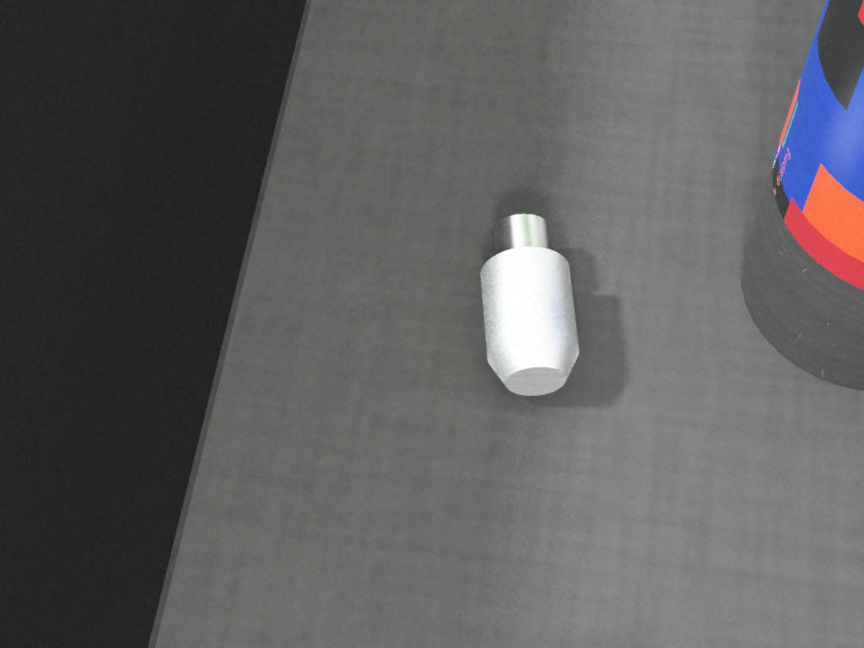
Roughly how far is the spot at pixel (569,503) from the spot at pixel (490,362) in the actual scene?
4 cm
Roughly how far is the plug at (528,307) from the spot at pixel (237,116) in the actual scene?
31 cm
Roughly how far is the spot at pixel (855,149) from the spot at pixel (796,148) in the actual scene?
2 cm
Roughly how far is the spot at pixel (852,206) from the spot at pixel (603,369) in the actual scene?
8 cm
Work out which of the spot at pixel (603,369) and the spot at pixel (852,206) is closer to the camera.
the spot at pixel (852,206)
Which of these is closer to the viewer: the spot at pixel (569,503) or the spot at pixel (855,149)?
the spot at pixel (855,149)
